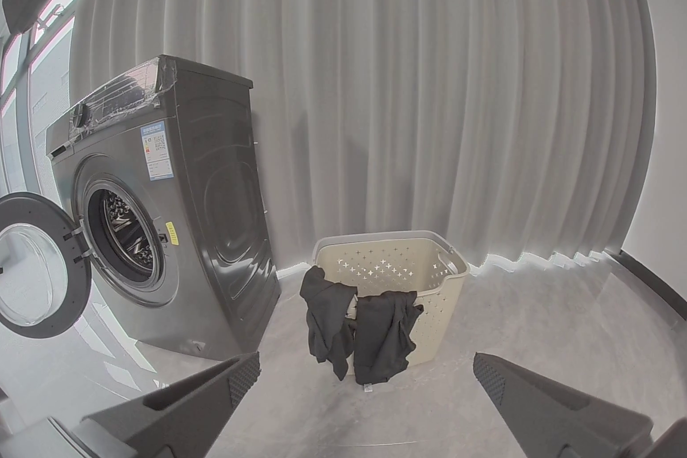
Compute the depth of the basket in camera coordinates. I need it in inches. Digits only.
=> 29.5
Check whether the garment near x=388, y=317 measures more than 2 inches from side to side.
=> Yes.
